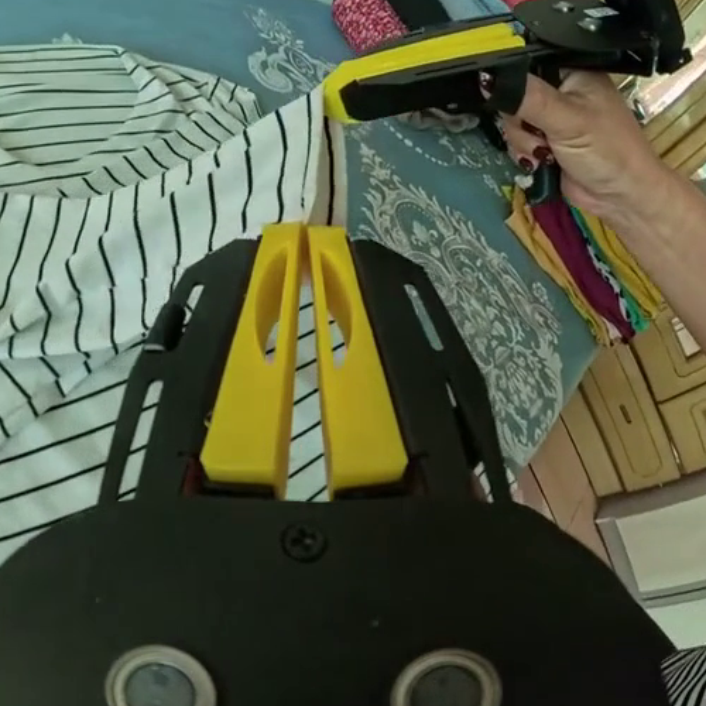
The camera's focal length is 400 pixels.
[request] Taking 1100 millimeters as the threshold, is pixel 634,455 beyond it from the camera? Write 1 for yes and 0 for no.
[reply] 1
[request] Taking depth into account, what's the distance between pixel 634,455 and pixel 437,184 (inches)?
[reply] about 71.5 inches
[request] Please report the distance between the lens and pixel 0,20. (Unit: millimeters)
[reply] about 274 millimeters
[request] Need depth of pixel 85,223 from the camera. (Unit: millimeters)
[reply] about 301 millimeters
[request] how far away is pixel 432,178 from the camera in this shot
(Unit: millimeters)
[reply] about 724 millimeters
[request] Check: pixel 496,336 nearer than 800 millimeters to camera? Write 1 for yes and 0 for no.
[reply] 1
